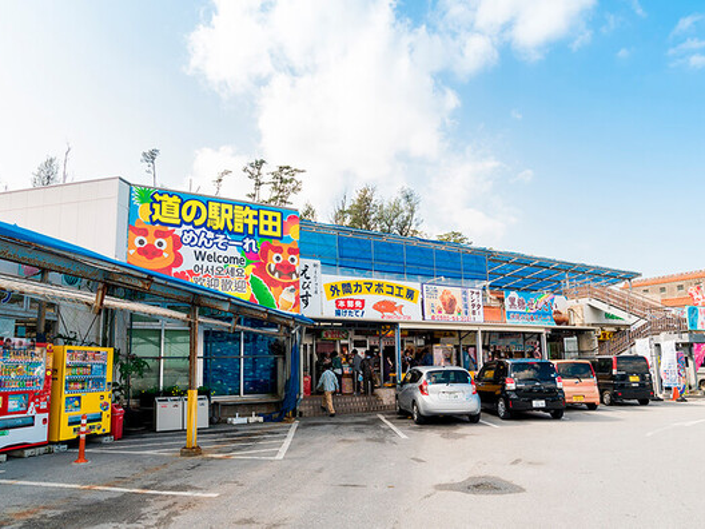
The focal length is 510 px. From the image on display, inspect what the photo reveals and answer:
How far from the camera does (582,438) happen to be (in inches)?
449

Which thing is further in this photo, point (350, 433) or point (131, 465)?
point (350, 433)

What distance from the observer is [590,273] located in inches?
1217

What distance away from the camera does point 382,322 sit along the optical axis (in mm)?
20153

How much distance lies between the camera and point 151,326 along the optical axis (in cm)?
1605

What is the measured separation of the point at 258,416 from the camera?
16.1 m

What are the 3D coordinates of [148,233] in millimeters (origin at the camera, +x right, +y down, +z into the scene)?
(-6566, -1009, 16230)

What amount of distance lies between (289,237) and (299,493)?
484 inches

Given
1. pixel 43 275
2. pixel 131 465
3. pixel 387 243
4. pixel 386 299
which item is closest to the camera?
pixel 131 465

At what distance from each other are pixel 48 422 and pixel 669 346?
23402 mm

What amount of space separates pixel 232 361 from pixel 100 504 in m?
11.0

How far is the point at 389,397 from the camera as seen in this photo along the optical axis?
18988mm

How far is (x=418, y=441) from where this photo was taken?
11312 millimetres

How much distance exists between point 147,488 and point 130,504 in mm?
885

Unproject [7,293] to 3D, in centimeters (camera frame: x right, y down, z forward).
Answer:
(-834, 70, 1201)

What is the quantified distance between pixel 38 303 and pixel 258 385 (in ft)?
24.6

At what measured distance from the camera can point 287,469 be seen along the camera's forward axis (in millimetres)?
8404

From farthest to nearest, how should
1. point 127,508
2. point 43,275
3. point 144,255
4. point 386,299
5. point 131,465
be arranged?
point 386,299 > point 144,255 > point 43,275 > point 131,465 > point 127,508

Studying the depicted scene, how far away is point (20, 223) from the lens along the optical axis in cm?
1671

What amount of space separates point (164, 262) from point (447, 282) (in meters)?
13.0

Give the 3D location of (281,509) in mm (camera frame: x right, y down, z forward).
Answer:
(-849, 2901, 6033)

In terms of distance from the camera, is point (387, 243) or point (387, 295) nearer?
point (387, 295)

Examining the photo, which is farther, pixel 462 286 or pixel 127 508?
pixel 462 286
